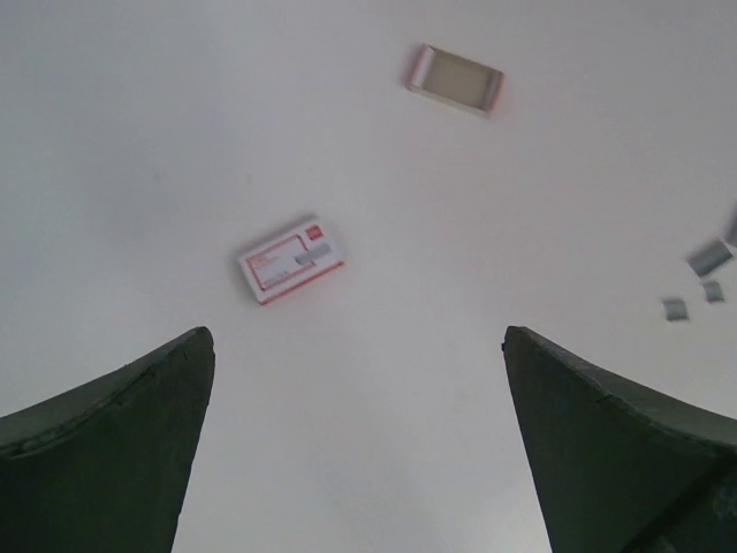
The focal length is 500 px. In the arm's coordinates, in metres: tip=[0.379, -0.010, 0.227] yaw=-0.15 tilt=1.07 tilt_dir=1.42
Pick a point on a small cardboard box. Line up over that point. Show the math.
Small cardboard box: at (298, 254)
Spot straight below the gripper: (358, 359)
Offset right in the picture ≈ -0.043 m
Offset up in the picture ≈ 0.075 m
Picture right, in the arm's axes = (cos(yaw), sin(yaw)) = (cos(-0.15), sin(-0.15)) = (0.989, -0.149)
Picture up, in the arm's axes = (-sin(yaw), cos(yaw)) = (0.149, 0.989)
Move = offset right × picture right + offset up × picture up = -0.043 × (0.989, -0.149) + 0.075 × (0.149, 0.989) = (-0.031, 0.081) m
Goal = tip + move = (0.379, -0.010) + (-0.031, 0.081) = (0.348, 0.071) m
Length of the move = √((-0.031)² + 0.081²) = 0.087 m
Lined up to begin with (within 0.02 m)? 0.087 ≥ 0.02, so no
